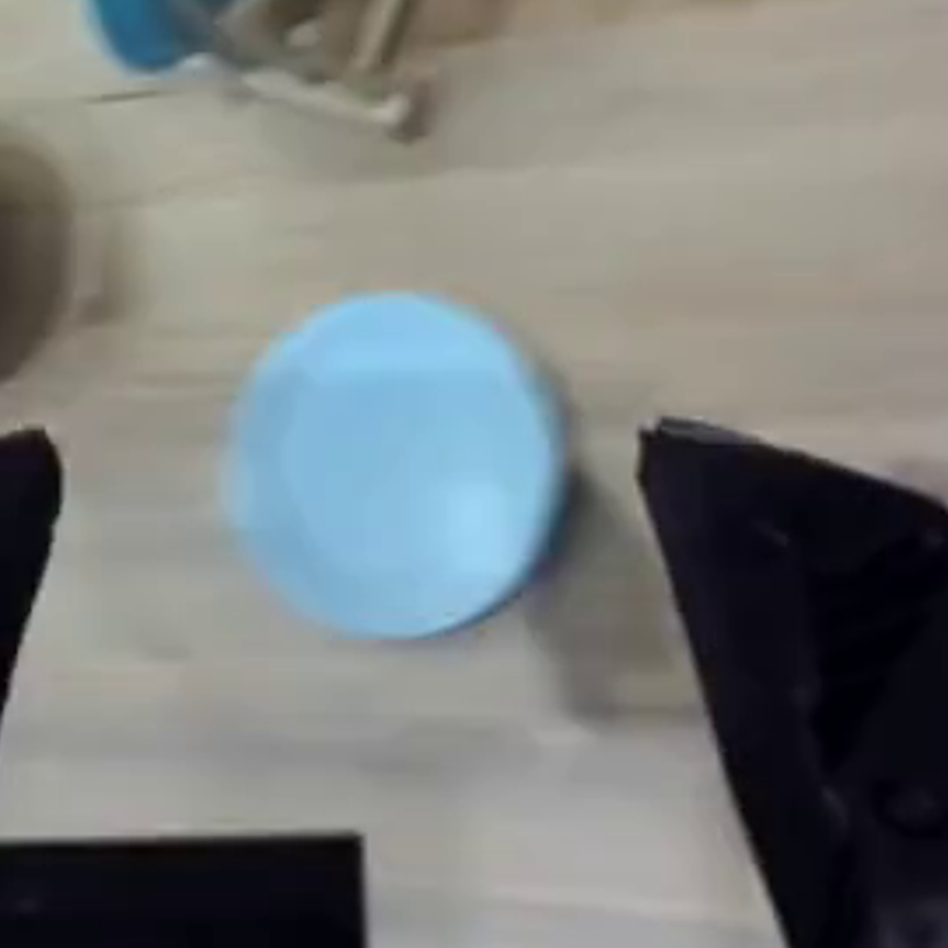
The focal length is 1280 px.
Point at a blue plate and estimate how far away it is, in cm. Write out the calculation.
Position in the image: (400, 432)
Edge pixels: (397, 295), (397, 634)
Span in the image = 634 - 295 = 339 px
Actual span ≈ 11.2 cm
Depth = focal length * actual span / span in the image = 1280 * 11.2 / 339 = 42.3 cm
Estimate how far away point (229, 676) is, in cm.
44.1
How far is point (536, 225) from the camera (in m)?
0.42
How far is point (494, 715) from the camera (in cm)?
40.4
